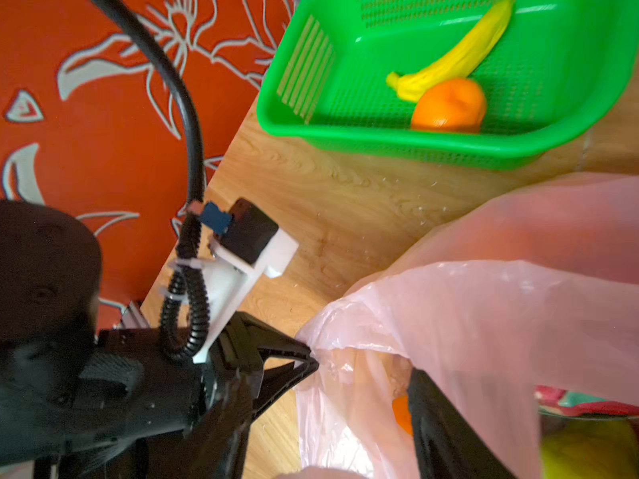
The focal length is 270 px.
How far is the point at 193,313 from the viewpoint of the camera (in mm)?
151

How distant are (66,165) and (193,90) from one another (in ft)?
0.778

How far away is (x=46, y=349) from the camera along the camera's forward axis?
100 mm

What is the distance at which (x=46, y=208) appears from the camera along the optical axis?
0.116 m

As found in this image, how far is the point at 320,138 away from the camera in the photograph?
1.010 ft

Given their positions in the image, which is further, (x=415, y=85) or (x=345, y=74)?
(x=345, y=74)

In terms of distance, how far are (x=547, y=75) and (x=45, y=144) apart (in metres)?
0.667

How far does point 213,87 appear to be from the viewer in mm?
545

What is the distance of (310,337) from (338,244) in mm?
161

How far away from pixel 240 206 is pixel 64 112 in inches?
17.30

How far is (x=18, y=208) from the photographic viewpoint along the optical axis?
0.363 feet

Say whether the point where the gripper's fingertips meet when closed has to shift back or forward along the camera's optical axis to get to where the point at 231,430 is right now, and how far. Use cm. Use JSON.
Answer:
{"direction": "back", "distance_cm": 1.9}

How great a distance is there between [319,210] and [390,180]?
109 millimetres

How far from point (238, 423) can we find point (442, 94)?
0.292 m

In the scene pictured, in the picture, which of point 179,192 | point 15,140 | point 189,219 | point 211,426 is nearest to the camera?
point 211,426

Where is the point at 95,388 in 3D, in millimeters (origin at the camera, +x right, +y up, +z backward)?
(-112, -71, -142)

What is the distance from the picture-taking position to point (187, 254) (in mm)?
155

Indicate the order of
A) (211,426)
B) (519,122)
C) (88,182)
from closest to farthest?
(211,426) → (519,122) → (88,182)

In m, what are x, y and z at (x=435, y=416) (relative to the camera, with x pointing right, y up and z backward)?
(0.031, -0.044, -0.071)

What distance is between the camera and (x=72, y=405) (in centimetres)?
13.6

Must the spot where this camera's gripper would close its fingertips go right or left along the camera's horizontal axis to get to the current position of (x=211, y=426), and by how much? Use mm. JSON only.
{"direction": "left", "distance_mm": 31}

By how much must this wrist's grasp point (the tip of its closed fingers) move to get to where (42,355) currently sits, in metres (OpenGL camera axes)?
(-0.102, 0.009, -0.006)

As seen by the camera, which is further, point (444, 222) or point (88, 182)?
point (88, 182)

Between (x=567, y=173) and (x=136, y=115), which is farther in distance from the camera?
(x=136, y=115)

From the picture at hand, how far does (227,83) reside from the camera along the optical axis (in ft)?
1.839

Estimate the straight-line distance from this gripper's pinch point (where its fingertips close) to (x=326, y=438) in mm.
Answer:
164

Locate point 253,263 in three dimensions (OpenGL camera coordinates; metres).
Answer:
(-0.041, -0.014, -0.172)
